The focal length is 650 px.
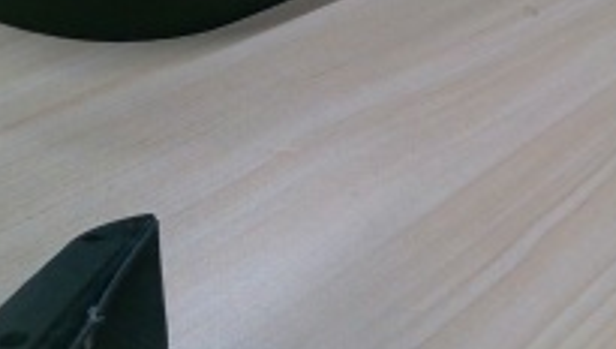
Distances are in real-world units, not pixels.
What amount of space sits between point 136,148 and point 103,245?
3.80 inches

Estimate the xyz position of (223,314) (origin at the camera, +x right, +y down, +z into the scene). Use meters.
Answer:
(-0.020, 0.034, 0.158)

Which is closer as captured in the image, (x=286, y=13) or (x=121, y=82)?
(x=121, y=82)

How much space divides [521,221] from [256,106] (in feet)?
0.282

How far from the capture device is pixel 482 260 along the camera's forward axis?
181 millimetres

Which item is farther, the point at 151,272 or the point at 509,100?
the point at 509,100

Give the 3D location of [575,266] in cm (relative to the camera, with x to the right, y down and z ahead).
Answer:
(7.8, 2.7, 18.5)

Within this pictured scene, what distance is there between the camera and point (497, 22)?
24.5 centimetres

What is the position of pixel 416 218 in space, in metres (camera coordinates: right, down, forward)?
(0.031, 0.013, 0.185)

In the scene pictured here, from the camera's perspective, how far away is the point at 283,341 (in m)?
0.156

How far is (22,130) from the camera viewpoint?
0.582 ft

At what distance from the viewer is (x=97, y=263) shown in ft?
0.270

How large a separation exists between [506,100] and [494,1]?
0.052 metres

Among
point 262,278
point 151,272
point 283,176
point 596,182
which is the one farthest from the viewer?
point 596,182

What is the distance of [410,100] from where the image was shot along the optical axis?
21.2 cm

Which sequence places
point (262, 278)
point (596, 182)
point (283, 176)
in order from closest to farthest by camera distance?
point (262, 278) < point (283, 176) < point (596, 182)

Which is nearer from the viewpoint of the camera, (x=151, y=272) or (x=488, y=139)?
(x=151, y=272)

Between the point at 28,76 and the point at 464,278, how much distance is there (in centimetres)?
13.4

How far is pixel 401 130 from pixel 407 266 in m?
0.048

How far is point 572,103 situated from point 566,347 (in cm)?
9.5

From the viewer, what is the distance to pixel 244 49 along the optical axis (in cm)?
21.1

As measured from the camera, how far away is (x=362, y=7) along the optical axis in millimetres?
235

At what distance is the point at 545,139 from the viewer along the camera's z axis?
214 millimetres
